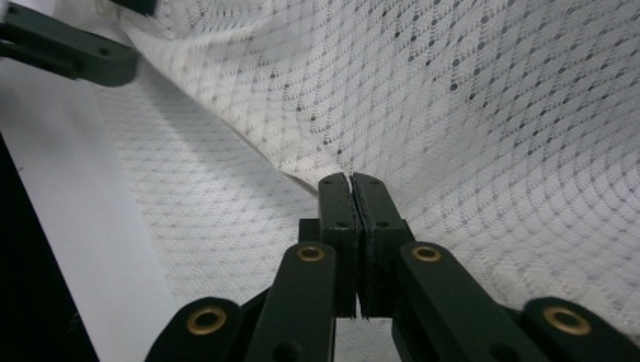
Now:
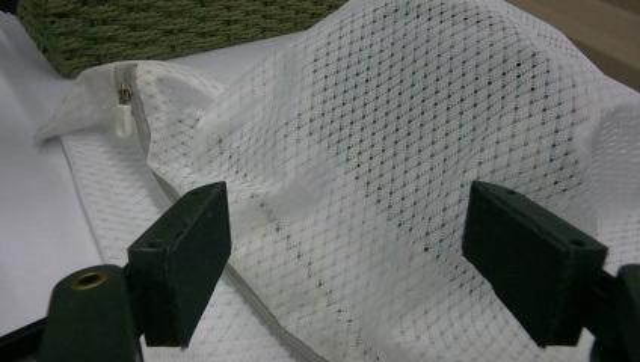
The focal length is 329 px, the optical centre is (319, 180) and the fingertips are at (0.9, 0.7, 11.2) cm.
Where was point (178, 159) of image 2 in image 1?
[162, 26]
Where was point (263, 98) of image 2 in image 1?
out of view
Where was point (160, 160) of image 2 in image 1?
[139, 26]
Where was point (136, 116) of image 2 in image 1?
out of view
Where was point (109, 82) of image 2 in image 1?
out of view
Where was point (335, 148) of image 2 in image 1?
out of view
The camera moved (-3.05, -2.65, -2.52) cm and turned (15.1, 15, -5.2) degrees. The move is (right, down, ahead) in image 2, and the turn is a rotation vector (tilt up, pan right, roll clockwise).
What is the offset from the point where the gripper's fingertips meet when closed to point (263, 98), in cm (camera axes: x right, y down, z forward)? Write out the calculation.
In image 1: out of view, so can't triangulate
Estimated depth ≈ 18.2 cm
Right of the camera = (x - centre x) × depth / focal length = (263 - 319) × 18.2 / 329 = -3.1 cm
Down from the camera = (y - centre y) × depth / focal length = (98 - 180) × 18.2 / 329 = -4.5 cm
Offset = (right, down, depth) - fingertips = (-3.1, -4.5, 18.2) - (0.9, 0.7, 11.2) = (-4.0, -5.2, 7.0) cm
Between the fingers? no
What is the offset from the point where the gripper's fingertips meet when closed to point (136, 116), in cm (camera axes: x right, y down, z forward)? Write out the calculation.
In image 1: out of view, so can't triangulate
Estimated depth ≈ 17.8 cm
Right of the camera = (x - centre x) × depth / focal length = (136 - 319) × 17.8 / 329 = -9.9 cm
Down from the camera = (y - centre y) × depth / focal length = (116 - 180) × 17.8 / 329 = -3.5 cm
Offset = (right, down, depth) - fingertips = (-9.9, -3.5, 17.8) - (0.9, 0.7, 11.2) = (-10.8, -4.2, 6.6) cm
Between the fingers? no
